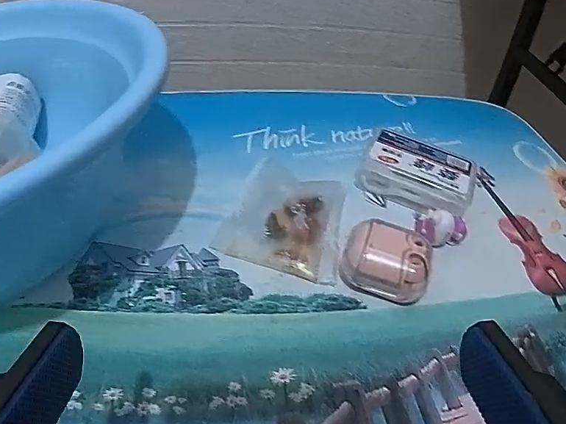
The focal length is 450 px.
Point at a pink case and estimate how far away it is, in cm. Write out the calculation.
Position in the image: (387, 259)
Opposite edges: (375, 294), (399, 227)
Apparent size = √((399 - 375)² + (294 - 227)²) = 71 px
Real size ≈ 3.8 cm
Depth = focal length × real size / apparent size = 450 × 3.8 / 71 = 24.1 cm
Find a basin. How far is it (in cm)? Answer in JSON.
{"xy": [96, 62], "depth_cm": 27.6}
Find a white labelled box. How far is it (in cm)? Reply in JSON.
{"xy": [420, 169], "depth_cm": 28.5}
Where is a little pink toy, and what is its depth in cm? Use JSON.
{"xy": [442, 225], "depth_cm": 25.3}
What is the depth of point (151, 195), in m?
0.276
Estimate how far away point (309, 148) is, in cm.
33.6
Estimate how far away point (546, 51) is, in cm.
76.0
